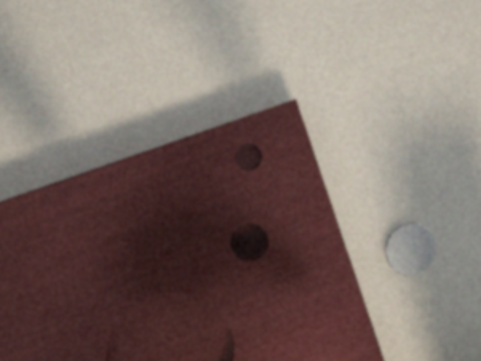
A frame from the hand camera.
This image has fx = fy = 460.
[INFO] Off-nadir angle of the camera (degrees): 6
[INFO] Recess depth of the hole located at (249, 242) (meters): 0.007
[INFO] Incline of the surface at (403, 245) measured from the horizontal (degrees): 0
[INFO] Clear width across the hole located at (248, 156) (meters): 0.008
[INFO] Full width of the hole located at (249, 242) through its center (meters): 0.012
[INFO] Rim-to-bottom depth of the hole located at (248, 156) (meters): 0.006
